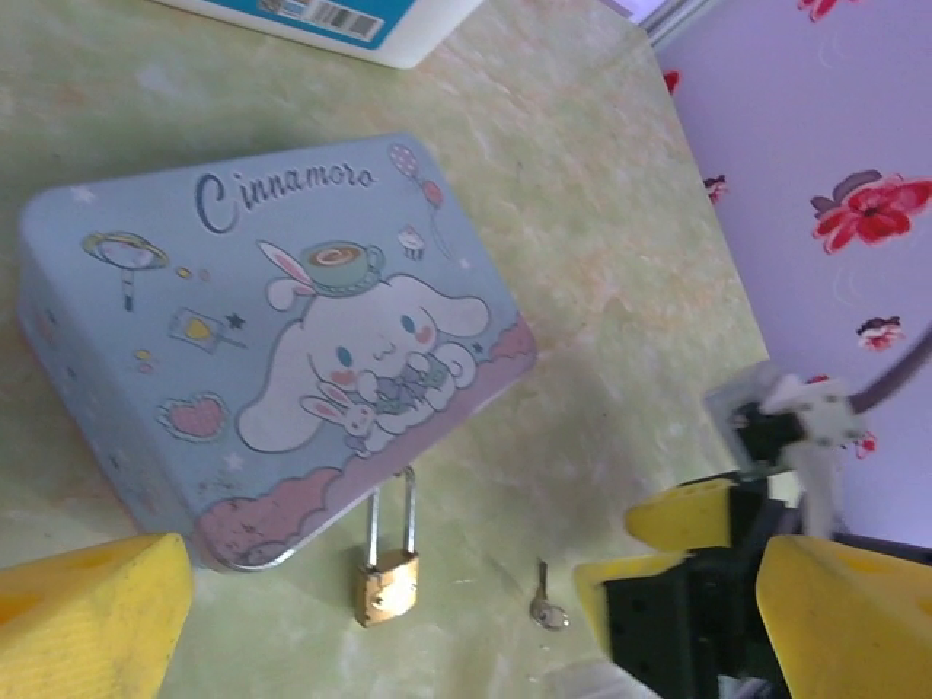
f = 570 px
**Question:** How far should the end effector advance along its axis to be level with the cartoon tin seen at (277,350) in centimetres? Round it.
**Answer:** About 10 cm.

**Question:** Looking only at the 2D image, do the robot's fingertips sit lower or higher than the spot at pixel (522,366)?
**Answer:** Lower.

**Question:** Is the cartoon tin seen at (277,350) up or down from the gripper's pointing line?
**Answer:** Down.

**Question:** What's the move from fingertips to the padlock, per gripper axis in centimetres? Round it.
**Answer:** 4 cm left; 14 cm down; 10 cm forward.

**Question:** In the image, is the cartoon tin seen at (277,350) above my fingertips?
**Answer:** Yes.

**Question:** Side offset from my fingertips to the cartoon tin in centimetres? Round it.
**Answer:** 7 cm left.

